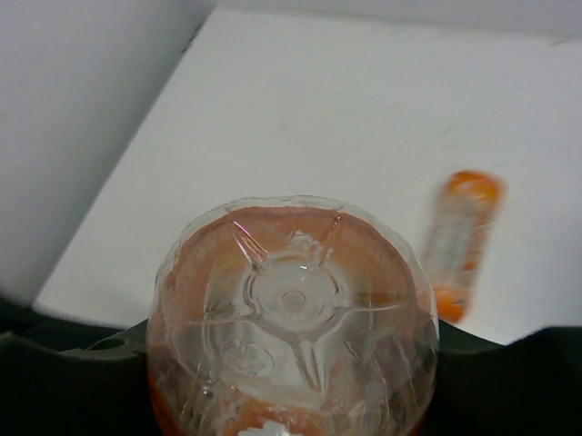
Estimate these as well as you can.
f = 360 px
Query: The orange bottle at (471, 194) — real length?
Result: I'd guess 165 millimetres.
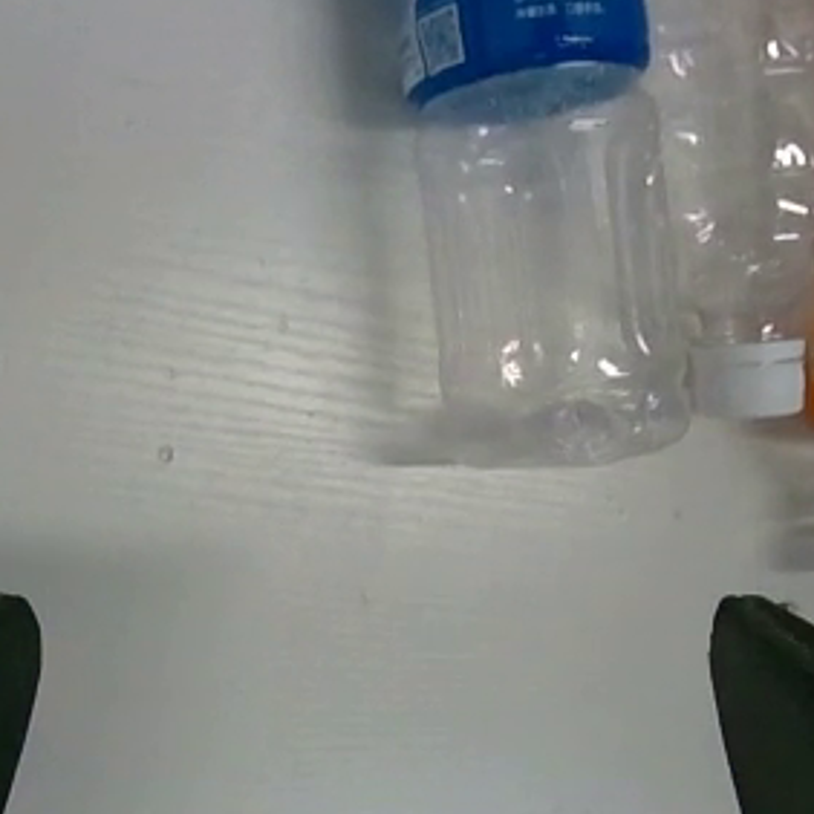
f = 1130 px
Query: The white cap at (743, 379) — real length?
Result: I'd guess 29 millimetres.
